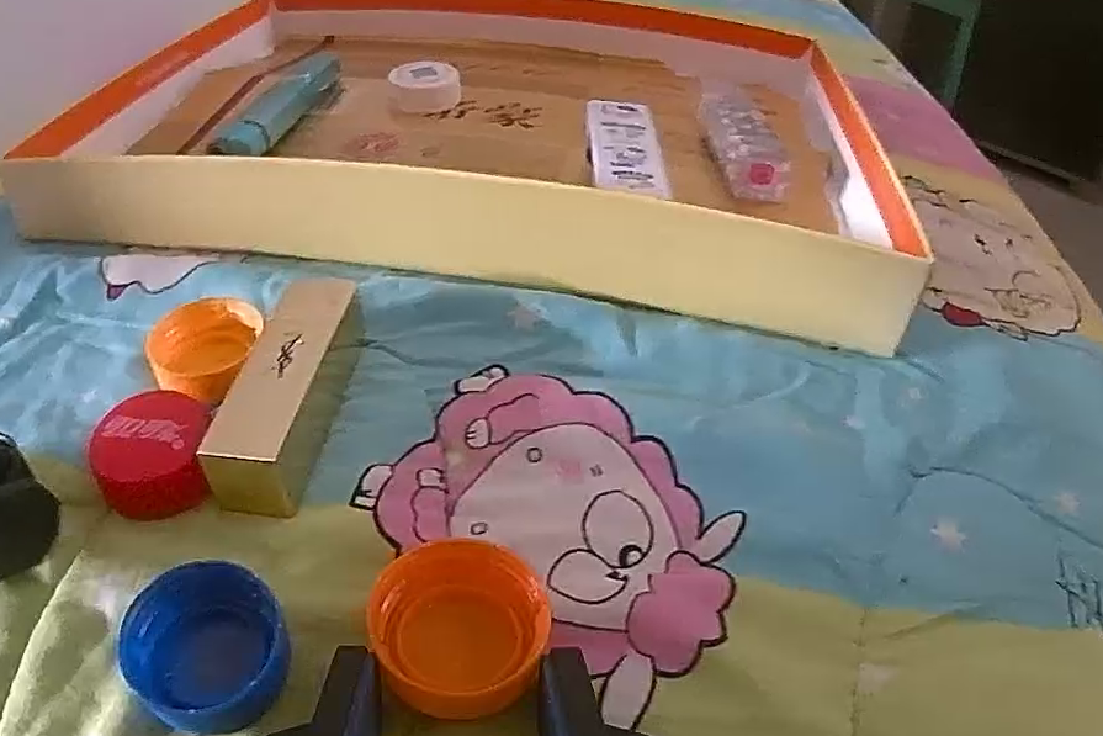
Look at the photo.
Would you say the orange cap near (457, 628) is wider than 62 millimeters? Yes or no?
No

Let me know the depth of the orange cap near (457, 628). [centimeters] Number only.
12.9

